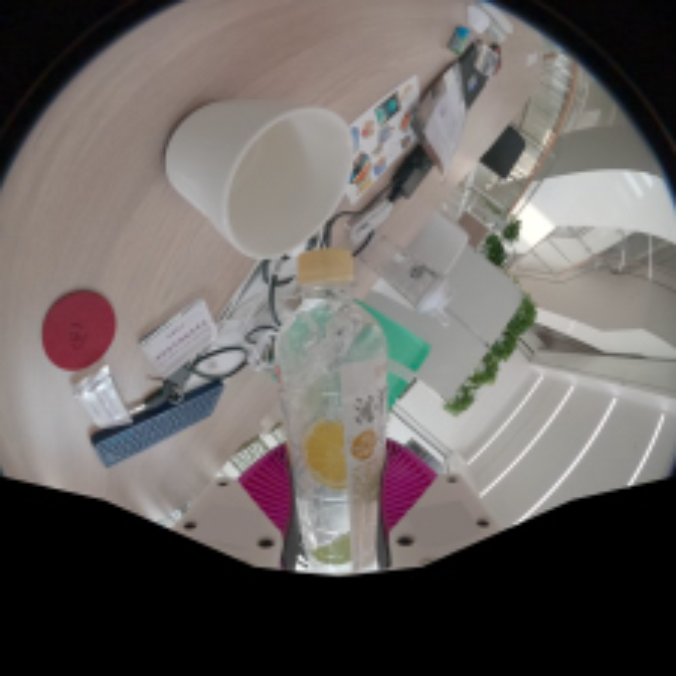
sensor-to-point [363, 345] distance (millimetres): 110
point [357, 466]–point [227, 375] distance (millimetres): 381
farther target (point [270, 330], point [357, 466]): point [270, 330]
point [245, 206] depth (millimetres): 140
